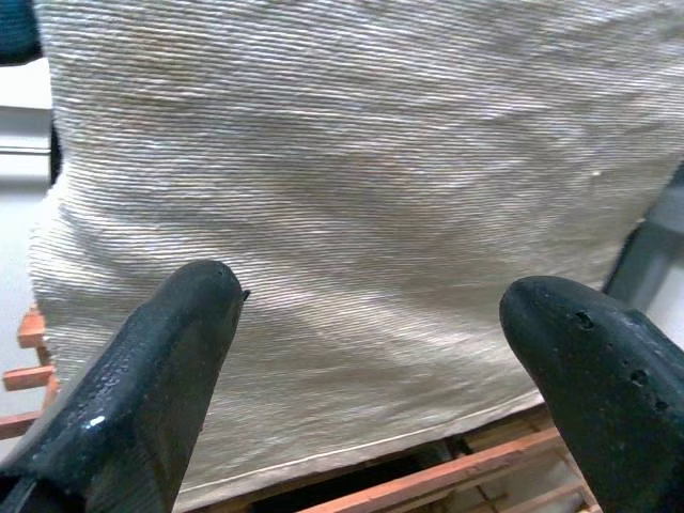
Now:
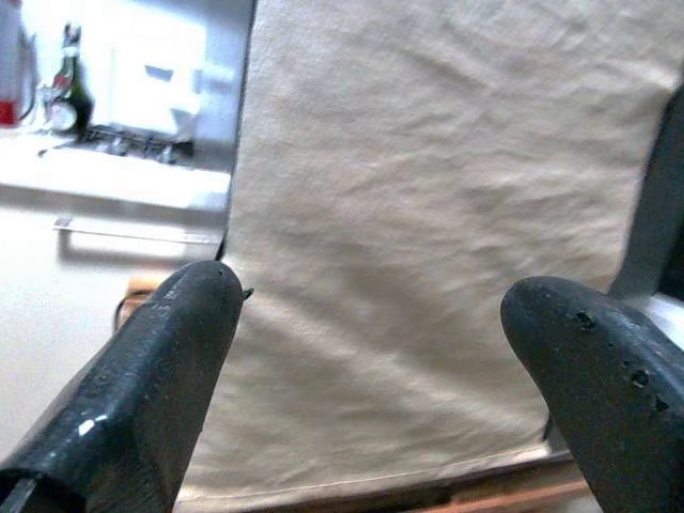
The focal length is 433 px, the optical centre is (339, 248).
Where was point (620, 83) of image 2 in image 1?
out of view
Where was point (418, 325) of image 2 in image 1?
[406, 245]
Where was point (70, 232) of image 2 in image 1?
out of view
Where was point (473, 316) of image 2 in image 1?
[489, 225]
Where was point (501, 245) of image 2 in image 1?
[533, 108]
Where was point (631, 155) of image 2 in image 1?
out of view
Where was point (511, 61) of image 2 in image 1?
out of view
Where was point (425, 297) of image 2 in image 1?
[415, 201]
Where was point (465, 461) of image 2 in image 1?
[480, 411]
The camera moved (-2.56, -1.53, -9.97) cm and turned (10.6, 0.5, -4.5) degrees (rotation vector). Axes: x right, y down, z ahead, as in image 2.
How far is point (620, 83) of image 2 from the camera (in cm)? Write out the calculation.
Match in image 1: out of view, so can't triangulate
Depth by eye: about 29.0 cm
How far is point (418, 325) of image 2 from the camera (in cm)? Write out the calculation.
Match in image 1: (406, 245)
Lens distortion: small
Corrected for the turn = (406, 245) rotated by (-10.6, -0.5, 4.5) degrees = (400, 331)
Disparity in x = 400 - 418 = -18 px
Pixels from centre = 400 - 339 = 61 px
Depth = (focal length * move right - pixels from centre * move ahead) / disparity = (433 * (-2.56) - 61 * (-9.97)) / (-18) = (-1108.48 - (-608.17)) / (-18) = -500.31 / (-18) = 27.8 cm
